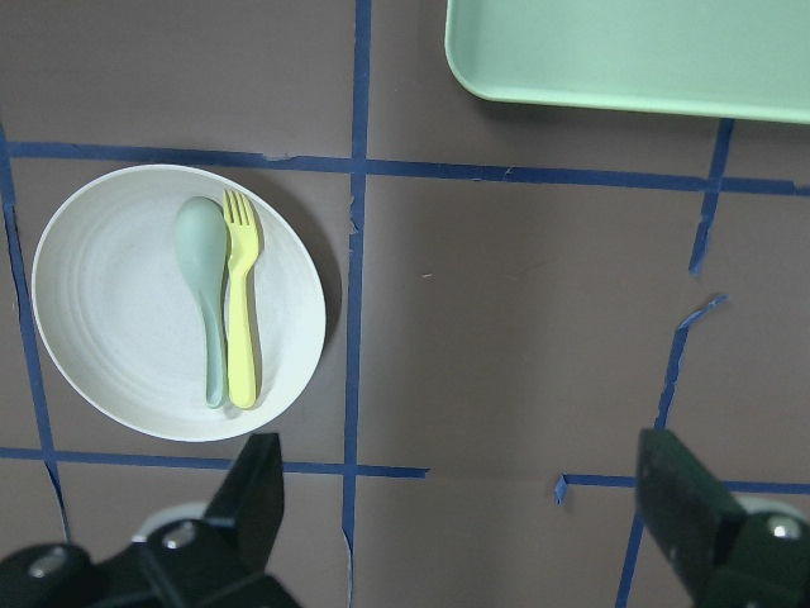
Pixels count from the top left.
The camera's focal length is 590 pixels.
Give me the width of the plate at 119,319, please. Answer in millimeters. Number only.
201
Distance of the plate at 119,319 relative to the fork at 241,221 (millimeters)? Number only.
124
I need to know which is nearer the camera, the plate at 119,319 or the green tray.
green tray
